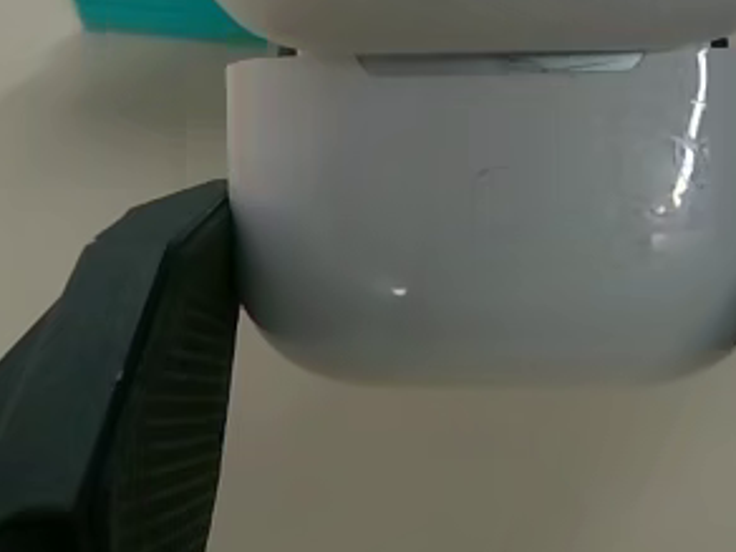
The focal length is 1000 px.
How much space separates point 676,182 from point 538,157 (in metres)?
0.012

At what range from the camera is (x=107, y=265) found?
0.080 metres

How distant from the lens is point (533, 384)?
8.9 cm

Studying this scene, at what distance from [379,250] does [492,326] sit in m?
0.012

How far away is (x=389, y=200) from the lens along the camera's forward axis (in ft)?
0.279

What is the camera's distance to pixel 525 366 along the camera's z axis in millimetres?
87

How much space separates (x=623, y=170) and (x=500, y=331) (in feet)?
0.056

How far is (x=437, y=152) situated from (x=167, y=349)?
0.027 m

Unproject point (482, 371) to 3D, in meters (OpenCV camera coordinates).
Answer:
(0.010, 0.008, 0.088)

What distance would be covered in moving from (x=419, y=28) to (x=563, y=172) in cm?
1.7

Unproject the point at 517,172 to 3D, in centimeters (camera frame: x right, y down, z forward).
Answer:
(1.3, -0.9, 8.3)

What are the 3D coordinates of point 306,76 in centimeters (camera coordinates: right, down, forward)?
(-0.5, -1.8, 8.7)

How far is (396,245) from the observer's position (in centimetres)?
8.5

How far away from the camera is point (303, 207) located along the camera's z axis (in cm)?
8.8

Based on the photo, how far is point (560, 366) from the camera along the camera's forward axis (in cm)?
8.6

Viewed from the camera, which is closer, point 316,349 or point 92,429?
point 92,429

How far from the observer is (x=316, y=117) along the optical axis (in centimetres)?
8.7

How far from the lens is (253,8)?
82 millimetres

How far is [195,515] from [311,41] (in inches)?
1.58
